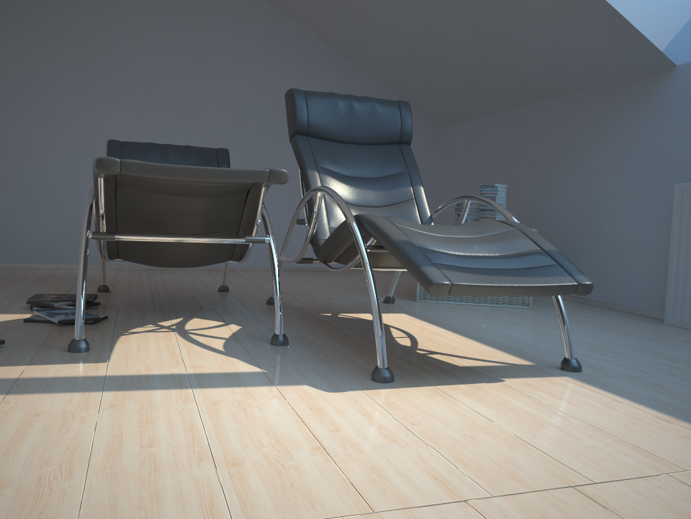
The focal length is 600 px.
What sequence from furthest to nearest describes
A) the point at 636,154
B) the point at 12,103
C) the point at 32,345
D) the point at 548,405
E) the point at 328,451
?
1. the point at 12,103
2. the point at 636,154
3. the point at 32,345
4. the point at 548,405
5. the point at 328,451

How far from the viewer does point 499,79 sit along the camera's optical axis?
4708 mm

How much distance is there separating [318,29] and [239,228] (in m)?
3.33

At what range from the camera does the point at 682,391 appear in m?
1.99

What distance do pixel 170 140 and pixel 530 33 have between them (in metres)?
3.16

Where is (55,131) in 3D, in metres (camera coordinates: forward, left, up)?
(5.06, 2.45, 1.08)

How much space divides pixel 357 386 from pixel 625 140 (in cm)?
291

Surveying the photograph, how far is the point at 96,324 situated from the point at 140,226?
51 cm

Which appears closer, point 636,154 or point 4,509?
point 4,509

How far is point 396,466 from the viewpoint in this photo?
1289 millimetres

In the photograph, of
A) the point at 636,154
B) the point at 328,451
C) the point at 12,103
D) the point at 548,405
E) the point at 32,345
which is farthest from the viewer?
the point at 12,103

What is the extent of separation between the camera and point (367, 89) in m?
5.94

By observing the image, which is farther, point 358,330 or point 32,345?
point 358,330

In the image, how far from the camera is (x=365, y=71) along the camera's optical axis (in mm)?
5863

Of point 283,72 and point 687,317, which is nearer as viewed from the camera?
point 687,317

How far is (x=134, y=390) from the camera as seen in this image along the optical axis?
69.4 inches

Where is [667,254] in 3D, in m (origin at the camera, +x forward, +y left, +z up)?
(3.56, -1.92, 0.03)

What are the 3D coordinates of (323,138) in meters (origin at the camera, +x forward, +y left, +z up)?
(3.36, 0.12, 0.68)

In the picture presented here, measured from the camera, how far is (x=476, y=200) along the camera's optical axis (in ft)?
9.34

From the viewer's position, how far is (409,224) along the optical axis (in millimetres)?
2270

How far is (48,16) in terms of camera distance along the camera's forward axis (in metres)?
4.98

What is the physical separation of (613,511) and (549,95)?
397 centimetres

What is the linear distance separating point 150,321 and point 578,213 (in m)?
3.03
